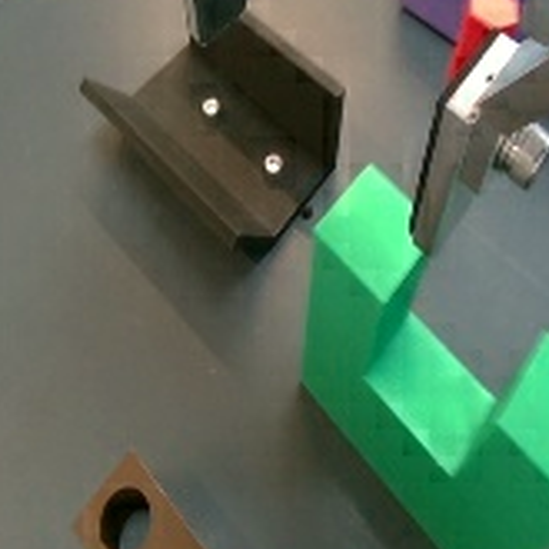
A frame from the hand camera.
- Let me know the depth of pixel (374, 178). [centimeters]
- 18.0 centimeters
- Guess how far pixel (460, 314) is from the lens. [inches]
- 10.7 inches
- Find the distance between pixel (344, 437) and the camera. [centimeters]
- 24.7 centimeters
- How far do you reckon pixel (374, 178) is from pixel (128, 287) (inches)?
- 6.0 inches
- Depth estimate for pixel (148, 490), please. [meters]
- 0.209 meters
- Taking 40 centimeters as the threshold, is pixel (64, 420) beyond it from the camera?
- Nope
